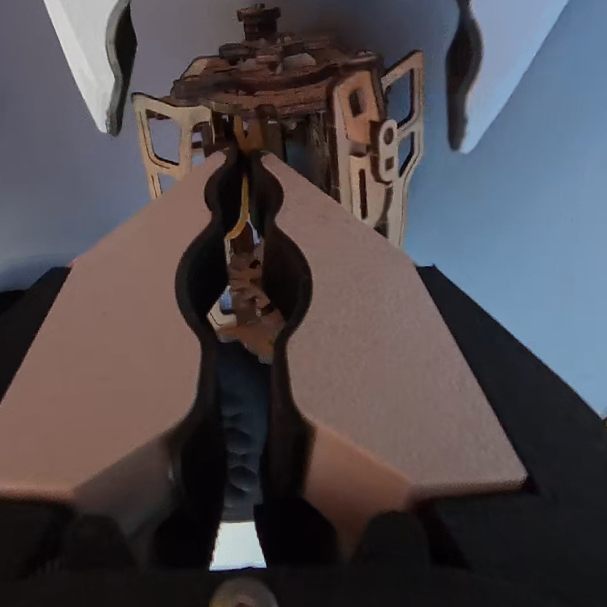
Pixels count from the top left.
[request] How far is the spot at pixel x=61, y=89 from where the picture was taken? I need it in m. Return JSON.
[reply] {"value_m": 0.221}
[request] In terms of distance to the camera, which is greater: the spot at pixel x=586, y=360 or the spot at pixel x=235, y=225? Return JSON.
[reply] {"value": "spot at pixel x=586, y=360"}
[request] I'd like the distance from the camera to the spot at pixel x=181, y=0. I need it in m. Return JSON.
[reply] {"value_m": 0.188}
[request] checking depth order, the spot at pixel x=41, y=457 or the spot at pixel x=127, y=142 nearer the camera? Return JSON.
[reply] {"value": "spot at pixel x=41, y=457"}
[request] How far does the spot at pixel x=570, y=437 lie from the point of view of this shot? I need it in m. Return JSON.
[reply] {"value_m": 0.076}
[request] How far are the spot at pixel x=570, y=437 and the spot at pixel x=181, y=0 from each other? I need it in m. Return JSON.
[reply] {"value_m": 0.181}
